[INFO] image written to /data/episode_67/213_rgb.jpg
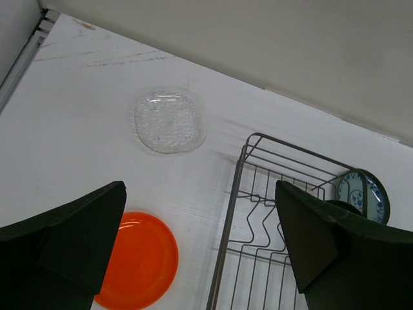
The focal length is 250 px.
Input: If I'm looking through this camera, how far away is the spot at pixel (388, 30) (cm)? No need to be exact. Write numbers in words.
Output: forty-two centimetres
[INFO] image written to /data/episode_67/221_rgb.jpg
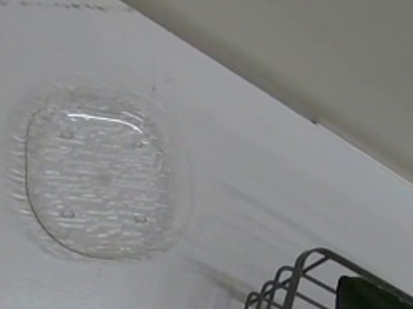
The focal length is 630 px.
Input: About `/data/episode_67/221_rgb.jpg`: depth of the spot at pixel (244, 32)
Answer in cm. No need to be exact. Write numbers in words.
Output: fifty-nine centimetres
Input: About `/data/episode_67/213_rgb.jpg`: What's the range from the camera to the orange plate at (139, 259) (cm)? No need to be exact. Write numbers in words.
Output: forty-two centimetres
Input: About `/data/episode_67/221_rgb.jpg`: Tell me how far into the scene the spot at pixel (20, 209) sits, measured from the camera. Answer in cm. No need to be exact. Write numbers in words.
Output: forty-six centimetres
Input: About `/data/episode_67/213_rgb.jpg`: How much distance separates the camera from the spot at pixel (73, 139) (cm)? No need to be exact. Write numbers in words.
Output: forty-five centimetres
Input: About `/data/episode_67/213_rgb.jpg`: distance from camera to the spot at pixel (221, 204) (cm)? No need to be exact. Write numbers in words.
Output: forty-nine centimetres
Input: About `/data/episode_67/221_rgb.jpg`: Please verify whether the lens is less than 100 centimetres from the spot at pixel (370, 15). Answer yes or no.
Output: yes
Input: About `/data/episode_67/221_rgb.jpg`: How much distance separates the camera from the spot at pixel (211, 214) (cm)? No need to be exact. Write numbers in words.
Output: fifty-five centimetres
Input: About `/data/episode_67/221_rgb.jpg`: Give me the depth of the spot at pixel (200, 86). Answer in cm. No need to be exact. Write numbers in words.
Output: fifty-nine centimetres
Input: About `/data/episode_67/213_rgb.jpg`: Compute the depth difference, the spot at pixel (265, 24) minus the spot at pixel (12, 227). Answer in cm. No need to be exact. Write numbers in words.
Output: thirty-eight centimetres
